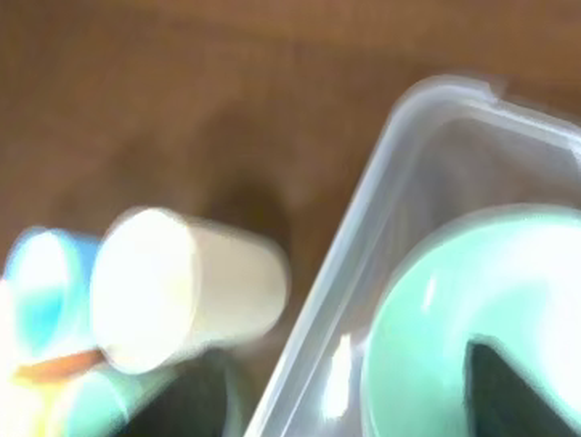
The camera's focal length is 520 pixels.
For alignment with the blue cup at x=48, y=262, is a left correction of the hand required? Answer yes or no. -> Yes
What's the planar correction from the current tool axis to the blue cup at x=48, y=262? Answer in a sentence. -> Move the gripper 0.185 meters to the left and 0.114 meters down.
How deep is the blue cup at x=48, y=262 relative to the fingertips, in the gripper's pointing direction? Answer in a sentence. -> The gripper's remaining advance to be level with the blue cup at x=48, y=262 is 0.207 meters.
